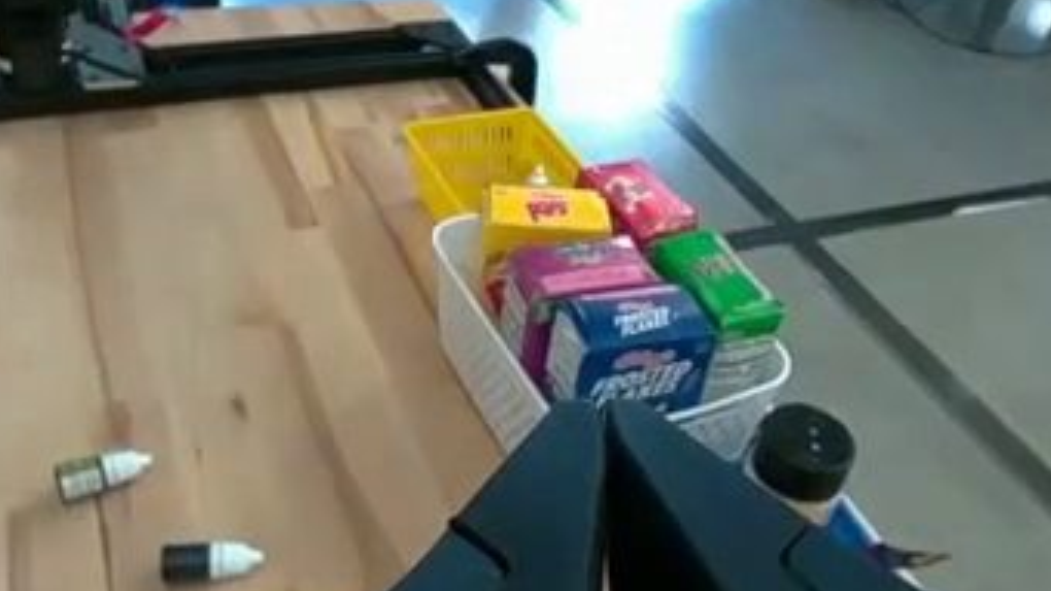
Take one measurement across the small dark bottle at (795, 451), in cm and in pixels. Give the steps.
Physical span ≈ 4.4 cm
Edge pixels: (761, 428), (843, 483)
Span in pixels = √((843 - 761)² + (483 - 428)²) = 99 px
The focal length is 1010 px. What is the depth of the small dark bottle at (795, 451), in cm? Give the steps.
Distance from the camera = focal length · physical span / span in pixels = 1010 · 4.4 / 99 = 44.9 cm
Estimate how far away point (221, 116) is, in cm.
84.6
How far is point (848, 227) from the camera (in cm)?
235.2
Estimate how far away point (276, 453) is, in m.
0.566
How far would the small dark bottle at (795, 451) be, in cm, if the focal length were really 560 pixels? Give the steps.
Distance from the camera = focal length · physical span / span in pixels = 560 · 4.4 / 99 = 24.9 cm
